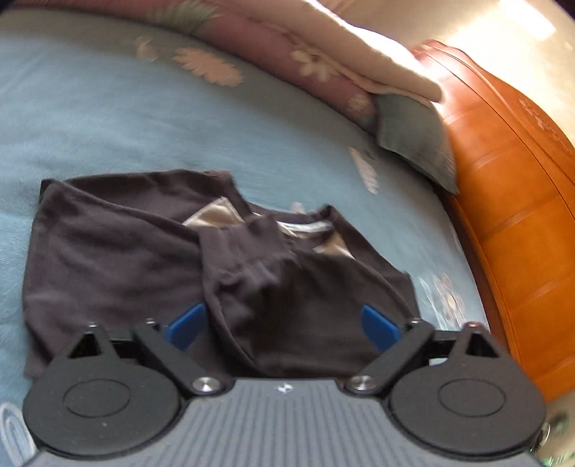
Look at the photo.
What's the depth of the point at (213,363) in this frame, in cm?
18 cm
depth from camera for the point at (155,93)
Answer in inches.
12 in
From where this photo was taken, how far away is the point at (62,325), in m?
0.12 m
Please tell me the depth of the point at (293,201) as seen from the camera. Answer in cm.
36 cm
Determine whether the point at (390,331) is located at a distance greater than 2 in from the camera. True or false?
True
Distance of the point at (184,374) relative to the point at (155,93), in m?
0.38 m
